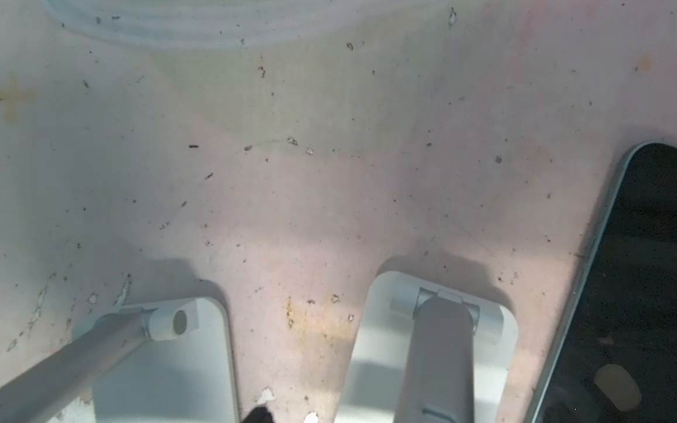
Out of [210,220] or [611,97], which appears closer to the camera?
[611,97]

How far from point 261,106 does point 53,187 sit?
11.1 centimetres

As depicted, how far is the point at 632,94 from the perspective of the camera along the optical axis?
15.2cm

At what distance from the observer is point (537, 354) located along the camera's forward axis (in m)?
0.163

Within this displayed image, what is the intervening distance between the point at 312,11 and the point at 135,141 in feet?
0.339

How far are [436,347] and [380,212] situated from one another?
0.070 meters

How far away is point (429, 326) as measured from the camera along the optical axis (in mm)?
134

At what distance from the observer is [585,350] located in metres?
0.151

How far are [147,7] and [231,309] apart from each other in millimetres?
141

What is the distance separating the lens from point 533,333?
164mm

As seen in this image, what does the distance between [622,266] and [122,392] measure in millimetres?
226

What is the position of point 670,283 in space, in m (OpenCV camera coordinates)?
(0.135, 0.028, 0.142)

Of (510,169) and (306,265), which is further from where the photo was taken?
(306,265)

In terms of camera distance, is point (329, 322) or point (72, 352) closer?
point (72, 352)

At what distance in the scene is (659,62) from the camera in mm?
149

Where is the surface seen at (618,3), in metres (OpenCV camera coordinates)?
(0.122, -0.085, 0.152)

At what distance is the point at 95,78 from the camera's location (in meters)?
0.213

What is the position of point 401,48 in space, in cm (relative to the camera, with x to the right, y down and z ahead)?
(3.0, -6.9, 17.6)

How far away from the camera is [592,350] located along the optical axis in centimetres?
15.1

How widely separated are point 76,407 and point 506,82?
0.819 feet

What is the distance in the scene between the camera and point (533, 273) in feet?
0.535
